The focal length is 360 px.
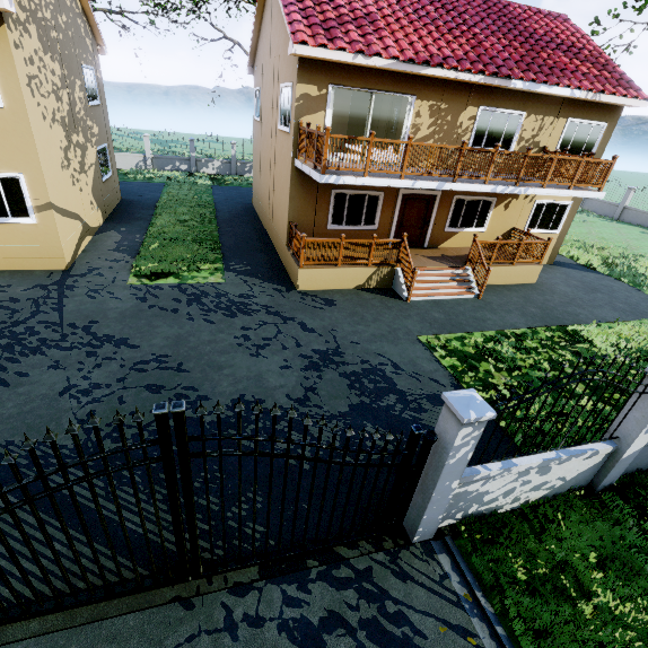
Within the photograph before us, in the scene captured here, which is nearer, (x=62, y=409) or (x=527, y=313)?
(x=62, y=409)

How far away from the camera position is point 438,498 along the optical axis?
189 inches

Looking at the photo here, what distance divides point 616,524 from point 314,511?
4.66 meters

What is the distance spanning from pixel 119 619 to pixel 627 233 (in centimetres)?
3137

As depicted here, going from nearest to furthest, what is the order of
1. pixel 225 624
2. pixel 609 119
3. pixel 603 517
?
pixel 225 624
pixel 603 517
pixel 609 119

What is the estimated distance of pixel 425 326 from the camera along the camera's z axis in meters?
10.8

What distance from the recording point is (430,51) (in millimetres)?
11122

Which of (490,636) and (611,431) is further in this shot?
(611,431)

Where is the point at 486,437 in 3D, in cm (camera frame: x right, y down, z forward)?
(317, 223, 725)

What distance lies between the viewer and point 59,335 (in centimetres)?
840

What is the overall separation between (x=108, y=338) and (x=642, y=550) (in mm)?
10718

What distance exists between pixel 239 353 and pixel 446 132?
34.7 ft

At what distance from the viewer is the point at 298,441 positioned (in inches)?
148

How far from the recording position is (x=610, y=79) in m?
13.6

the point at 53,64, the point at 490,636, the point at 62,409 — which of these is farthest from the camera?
the point at 53,64

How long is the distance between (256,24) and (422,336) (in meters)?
15.6

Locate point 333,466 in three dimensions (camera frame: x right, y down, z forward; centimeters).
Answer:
(15, 244, 622)

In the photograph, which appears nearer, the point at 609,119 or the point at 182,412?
the point at 182,412

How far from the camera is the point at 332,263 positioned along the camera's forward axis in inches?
481

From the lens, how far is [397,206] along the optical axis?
13.6 m

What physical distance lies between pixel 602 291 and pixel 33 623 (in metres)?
18.8

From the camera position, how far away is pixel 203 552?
481 centimetres

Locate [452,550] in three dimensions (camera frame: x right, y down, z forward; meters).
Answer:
(1.79, 3.18, 5.20)
